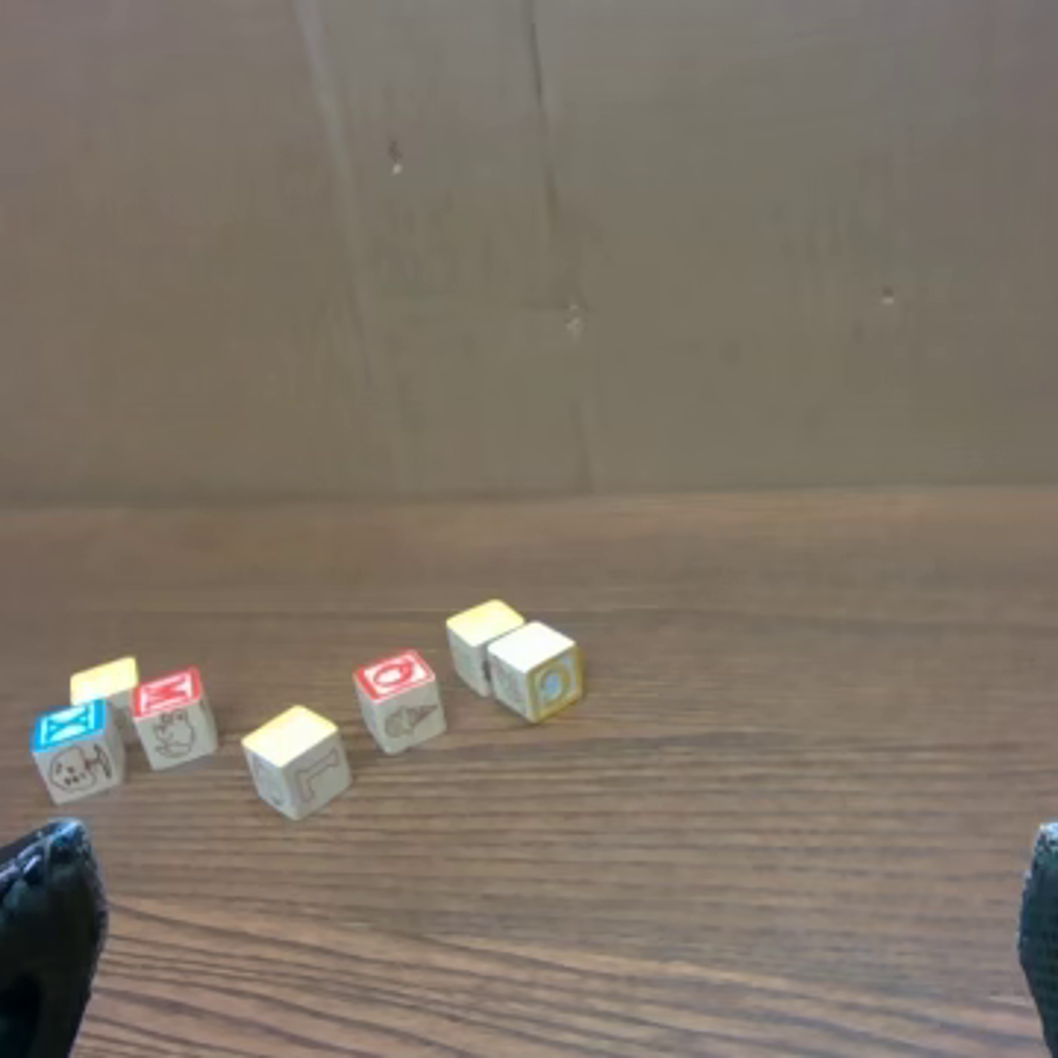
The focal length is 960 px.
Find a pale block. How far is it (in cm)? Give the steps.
Position in the image: (292, 747)
Endpoints: (277, 719), (320, 805)
Size in the image = sqrt((320 - 277)^2 + (805 - 719)^2) = 96 px
Real size ≈ 4.0 cm
Distance from the camera = focal length * real size / size in the image = 960 * 4.0 / 96 = 40.0 cm
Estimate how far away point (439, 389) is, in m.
0.66
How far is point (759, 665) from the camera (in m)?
0.45
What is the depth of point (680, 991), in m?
0.30
